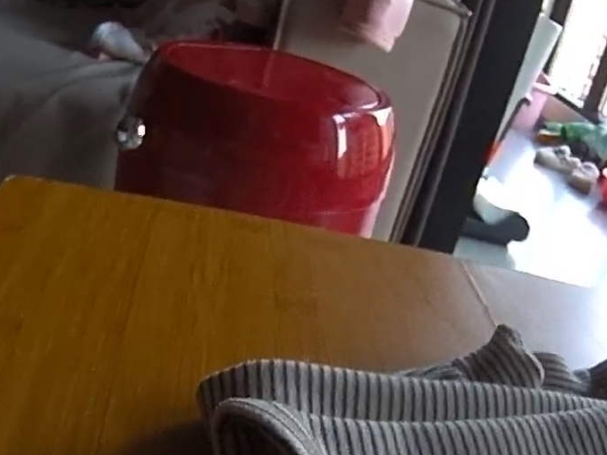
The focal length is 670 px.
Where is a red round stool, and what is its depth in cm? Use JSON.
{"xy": [238, 128], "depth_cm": 52.6}
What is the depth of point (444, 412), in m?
0.20
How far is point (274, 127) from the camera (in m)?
0.53
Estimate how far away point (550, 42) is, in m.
1.69
